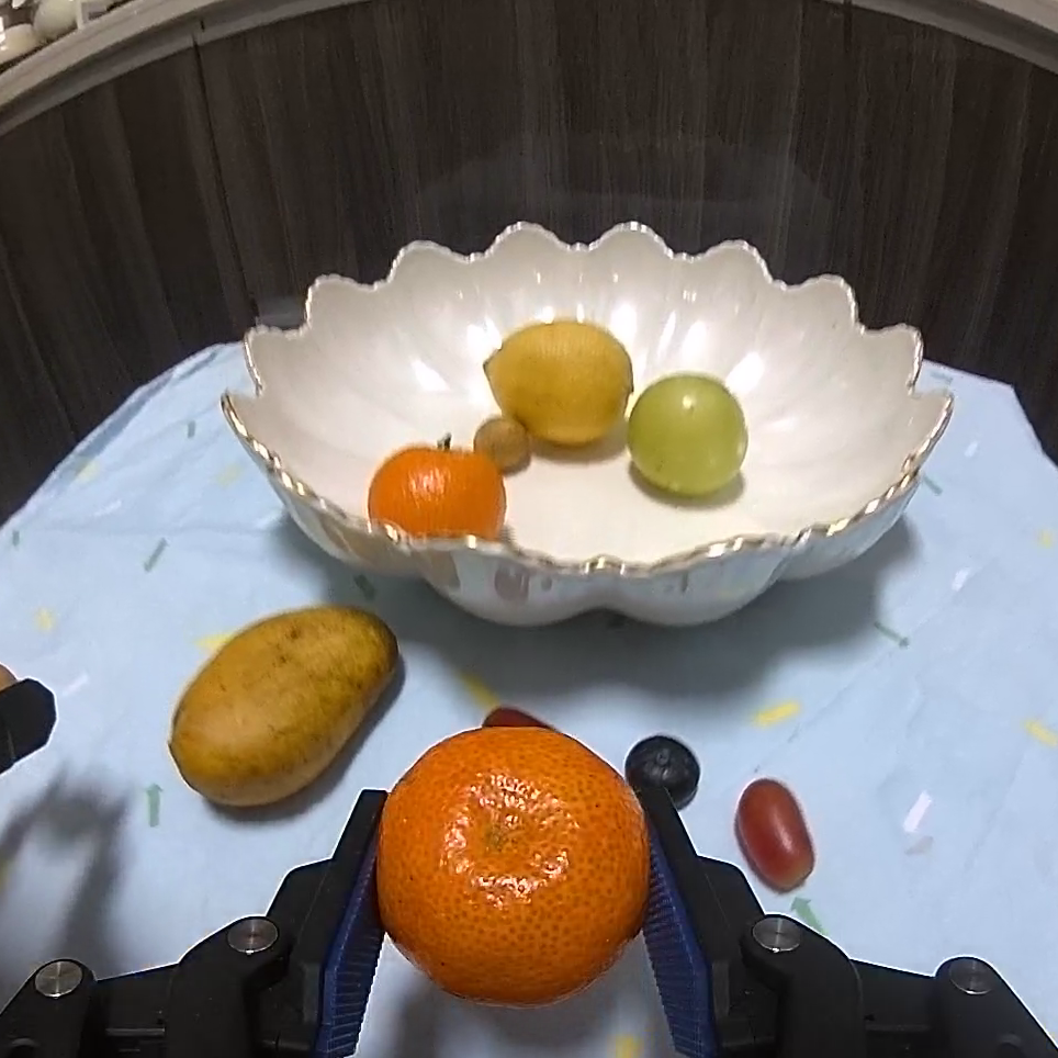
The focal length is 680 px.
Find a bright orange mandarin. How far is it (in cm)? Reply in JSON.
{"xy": [510, 835], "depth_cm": 9.1}
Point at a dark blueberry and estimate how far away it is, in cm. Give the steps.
Pixel: (663, 762)
Opposite edges: (630, 751), (697, 782)
Apparent span = sqrt((697 - 630)^2 + (782 - 751)^2) = 74 px
Real span: about 2.0 cm
Distance = focal length * real span / apparent span = 680 * 2.0 / 74 = 18.4 cm
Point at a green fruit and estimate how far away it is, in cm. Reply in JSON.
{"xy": [687, 425], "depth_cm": 24.2}
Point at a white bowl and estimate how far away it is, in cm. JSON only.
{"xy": [382, 370], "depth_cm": 31.6}
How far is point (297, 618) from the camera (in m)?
0.199
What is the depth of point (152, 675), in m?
0.222
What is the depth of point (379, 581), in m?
0.250
